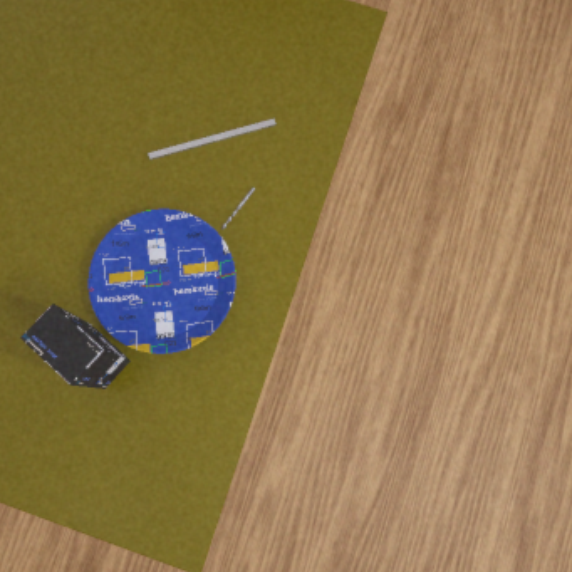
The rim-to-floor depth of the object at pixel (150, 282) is 1.4cm.
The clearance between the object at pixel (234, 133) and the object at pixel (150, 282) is 7.5cm.
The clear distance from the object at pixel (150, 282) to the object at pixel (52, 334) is 0.8cm.
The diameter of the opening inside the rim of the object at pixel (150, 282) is 18.1cm.
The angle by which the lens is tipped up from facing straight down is 12°.
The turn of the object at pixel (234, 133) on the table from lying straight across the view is 17°.
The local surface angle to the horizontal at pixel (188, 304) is 0°.
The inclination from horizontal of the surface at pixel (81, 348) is 1°.
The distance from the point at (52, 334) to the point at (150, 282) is 19.9cm.
